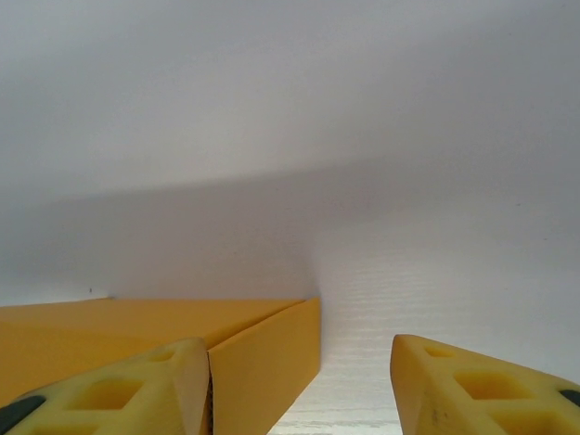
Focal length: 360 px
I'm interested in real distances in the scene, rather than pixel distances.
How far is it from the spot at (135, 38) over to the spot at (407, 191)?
21.7 centimetres.
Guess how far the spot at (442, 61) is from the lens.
18.0 centimetres.
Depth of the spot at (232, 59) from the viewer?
22.5 centimetres.
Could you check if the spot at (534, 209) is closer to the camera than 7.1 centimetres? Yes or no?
No.
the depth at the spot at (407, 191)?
18.1 centimetres.
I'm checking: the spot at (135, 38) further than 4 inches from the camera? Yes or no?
Yes.
